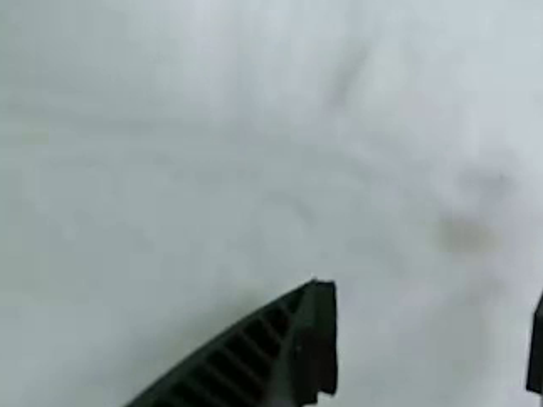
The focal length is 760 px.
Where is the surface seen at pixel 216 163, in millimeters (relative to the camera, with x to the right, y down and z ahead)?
(-10, -7, 141)

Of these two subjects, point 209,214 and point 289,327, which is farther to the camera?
point 209,214

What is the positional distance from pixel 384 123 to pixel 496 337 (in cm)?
4.3

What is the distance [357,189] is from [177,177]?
33mm

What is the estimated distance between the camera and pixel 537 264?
0.130m

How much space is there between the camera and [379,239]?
0.135 metres

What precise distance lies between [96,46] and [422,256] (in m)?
0.071

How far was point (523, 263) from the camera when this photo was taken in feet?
0.429

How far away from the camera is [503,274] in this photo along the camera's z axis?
0.131 m

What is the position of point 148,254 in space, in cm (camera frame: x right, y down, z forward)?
(-2.2, 0.9, 14.3)

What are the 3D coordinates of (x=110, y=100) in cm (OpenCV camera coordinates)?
(-2.9, -1.9, 14.4)

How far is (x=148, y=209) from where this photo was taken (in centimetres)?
14.3

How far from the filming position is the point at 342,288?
13.7 centimetres

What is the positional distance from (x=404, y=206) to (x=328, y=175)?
1.5 centimetres

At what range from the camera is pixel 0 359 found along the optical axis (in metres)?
0.149

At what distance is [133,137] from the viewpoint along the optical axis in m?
0.143

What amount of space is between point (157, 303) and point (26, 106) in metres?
0.043

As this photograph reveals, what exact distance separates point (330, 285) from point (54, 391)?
5.6 centimetres

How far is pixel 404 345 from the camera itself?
13.5 centimetres

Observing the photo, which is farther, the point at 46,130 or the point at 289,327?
the point at 46,130
